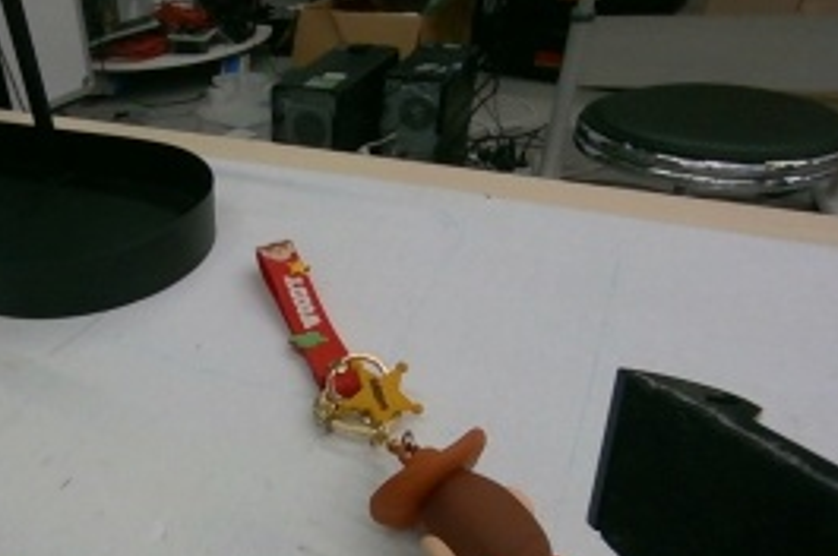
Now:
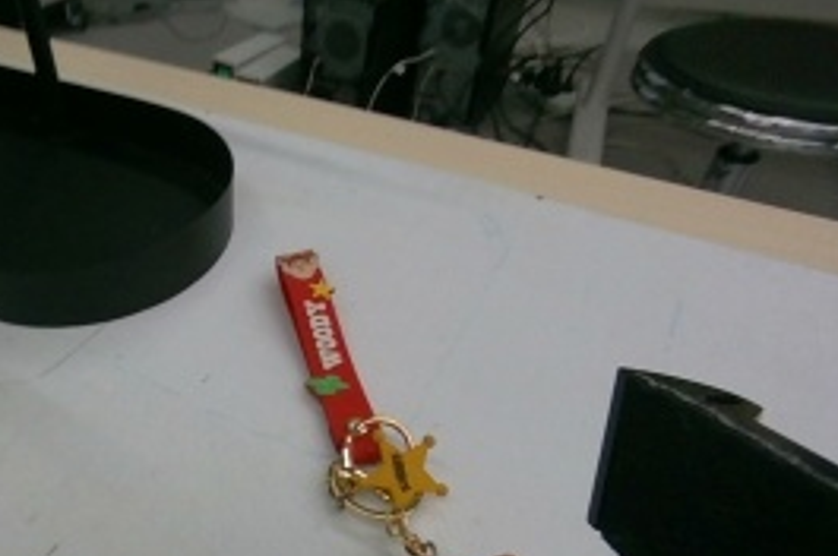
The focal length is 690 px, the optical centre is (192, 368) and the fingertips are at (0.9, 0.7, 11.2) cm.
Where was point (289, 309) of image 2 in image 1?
[270, 287]
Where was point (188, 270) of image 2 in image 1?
[176, 265]
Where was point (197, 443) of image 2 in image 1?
[194, 394]
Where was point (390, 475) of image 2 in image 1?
[369, 397]
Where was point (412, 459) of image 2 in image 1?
[388, 383]
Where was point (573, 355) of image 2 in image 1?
[528, 305]
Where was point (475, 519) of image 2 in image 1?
[448, 427]
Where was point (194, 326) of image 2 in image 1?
[186, 309]
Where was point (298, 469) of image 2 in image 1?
[287, 406]
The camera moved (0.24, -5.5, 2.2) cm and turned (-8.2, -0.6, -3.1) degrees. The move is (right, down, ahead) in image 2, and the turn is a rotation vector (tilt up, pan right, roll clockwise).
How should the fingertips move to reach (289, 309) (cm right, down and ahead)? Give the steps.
Same point in image 1: (270, 287)
Lens distortion: small
Without the rotation = (270, 287) rotated by (8.2, 0.6, 3.1) degrees = (287, 189)
Parallax in y = 189 - 309 = -120 px
Pixels from centre = 189 - 368 = -179 px
Depth = (focal length · move down - pixels from centre · move ahead) / parallax = (690 · (-5.5) - (-179) · 2.2) / (-120) = (-3795 - (-393.8)) / (-120) = -3401.2 / (-120) = 28.3 cm
Right of the camera = (x - centre x) · depth / focal length = (289 - 192) · 28.3 / 690 = 4.0 cm
Down from the camera = (y - centre y) · depth / focal length = (309 - 368) · 28.3 / 690 = -2.4 cm
Offset = (right, down, depth) - fingertips = (4.0, -2.4, 28.3) - (0.9, 0.7, 11.2) = (3.1, -3.1, 17.1) cm
Would closing now pinch that exact spot? no
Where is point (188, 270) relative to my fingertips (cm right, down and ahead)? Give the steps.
Same point in image 1: (176, 265)
Lens distortion: small
Without the rotation = (176, 265) rotated by (8.2, 0.6, 3.1) degrees = (191, 161)
Parallax in y = 161 - 270 = -109 px
Pixels from centre = 161 - 368 = -207 px
Depth = (focal length · move down - pixels from centre · move ahead) / parallax = (690 · (-5.5) - (-207) · 2.2) / (-109) = (-3795 - (-455.4)) / (-109) = -3339.6 / (-109) = 30.6 cm
Right of the camera = (x - centre x) · depth / focal length = (188 - 192) · 30.6 / 690 = -0.2 cm
Down from the camera = (y - centre y) · depth / focal length = (270 - 368) · 30.6 / 690 = -4.3 cm
Offset = (right, down, depth) - fingertips = (-0.2, -4.3, 30.6) - (0.9, 0.7, 11.2) = (-1.1, -5.0, 19.4) cm
Would closing now pinch that exact spot? no
